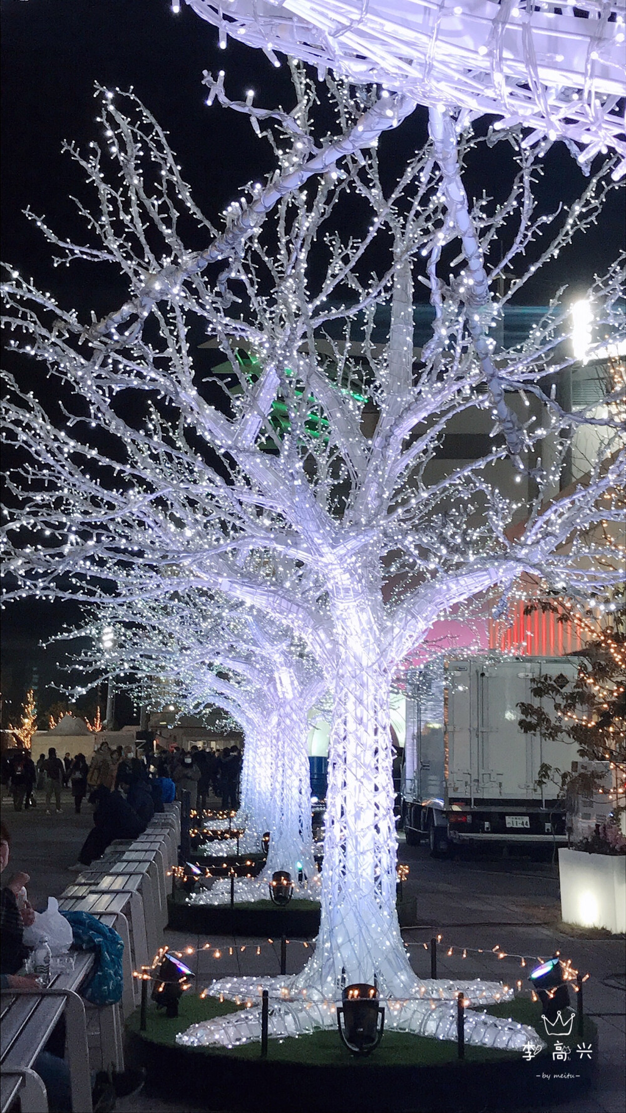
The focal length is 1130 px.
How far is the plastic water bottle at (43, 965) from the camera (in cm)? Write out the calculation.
Edges: (43, 938), (43, 986)
Real size: about 24.5 cm
Size in pixels = 986 - 938 = 48 px
Depth = focal length * real size / size in pixels = 1130 * 24.5 / 48 = 576.8 cm
